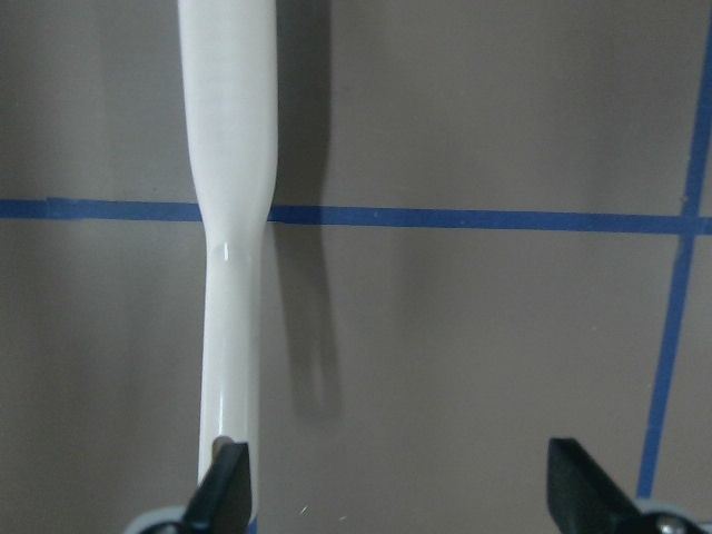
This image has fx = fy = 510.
Question: How much further away from here is the spot at pixel x=323, y=155 than the spot at pixel x=268, y=94? A rough figure will do.
Answer: The gap is 2 inches.

Question: how far away is the spot at pixel x=275, y=197 from the camera in this shot
A rough figure will do.
Answer: The spot at pixel x=275, y=197 sits about 11 inches away.

Question: What distance separates the spot at pixel x=96, y=221 from the camera? A rough figure will do.
Answer: It's about 11 inches away.

Question: What's the range from the camera to the spot at pixel x=601, y=17? A rough figure will do.
Answer: Estimated at 10 inches.

